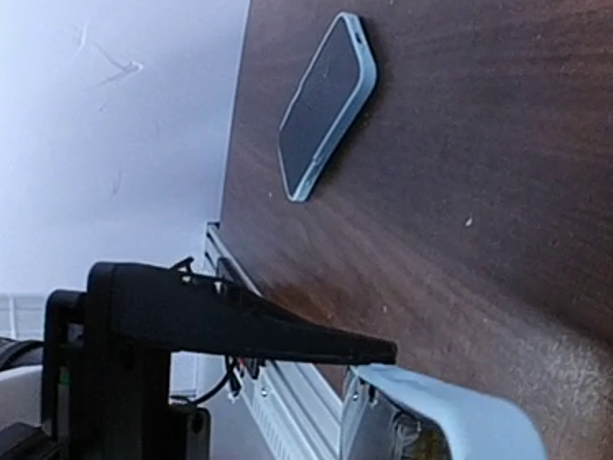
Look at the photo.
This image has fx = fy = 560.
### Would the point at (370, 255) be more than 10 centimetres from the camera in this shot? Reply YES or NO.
YES

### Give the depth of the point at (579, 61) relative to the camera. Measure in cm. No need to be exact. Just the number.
20

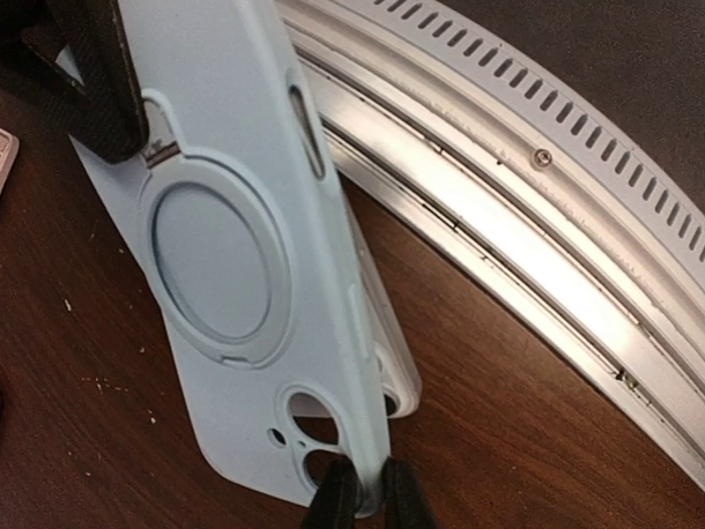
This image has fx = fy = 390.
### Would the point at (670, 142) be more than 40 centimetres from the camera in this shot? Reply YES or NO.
NO

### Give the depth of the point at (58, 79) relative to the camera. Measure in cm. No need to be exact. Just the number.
7

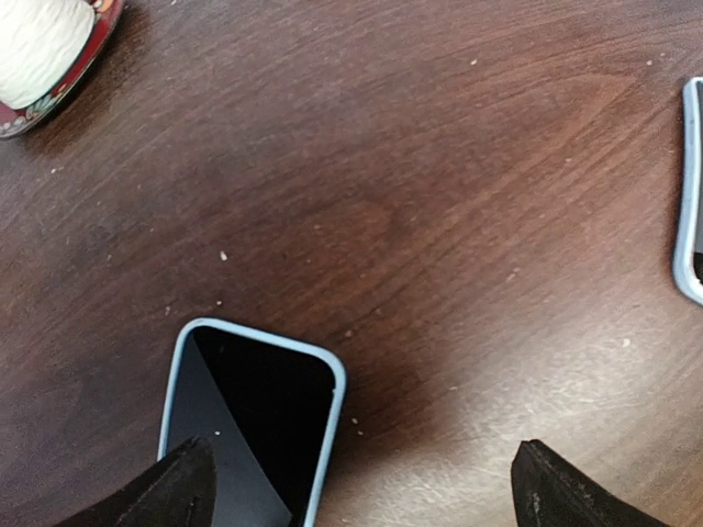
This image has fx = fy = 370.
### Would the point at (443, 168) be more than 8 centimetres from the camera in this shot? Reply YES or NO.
YES

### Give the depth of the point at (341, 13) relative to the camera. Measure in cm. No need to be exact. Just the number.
18

